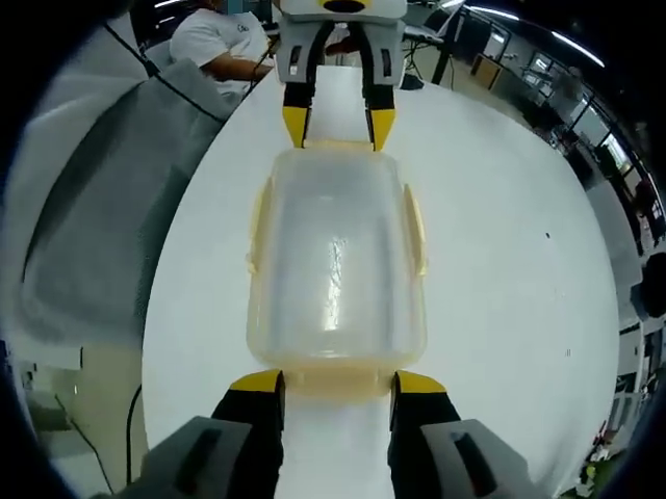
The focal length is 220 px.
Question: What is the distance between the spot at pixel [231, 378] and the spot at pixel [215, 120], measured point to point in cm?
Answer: 41.5 centimeters

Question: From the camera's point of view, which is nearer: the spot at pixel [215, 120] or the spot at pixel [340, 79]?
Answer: The spot at pixel [215, 120]

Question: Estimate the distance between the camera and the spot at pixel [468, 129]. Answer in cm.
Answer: 33.4 centimeters

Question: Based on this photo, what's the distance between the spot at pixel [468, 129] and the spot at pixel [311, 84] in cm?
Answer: 39.2 centimeters

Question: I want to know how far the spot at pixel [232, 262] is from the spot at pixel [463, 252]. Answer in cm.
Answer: 25.7 centimeters

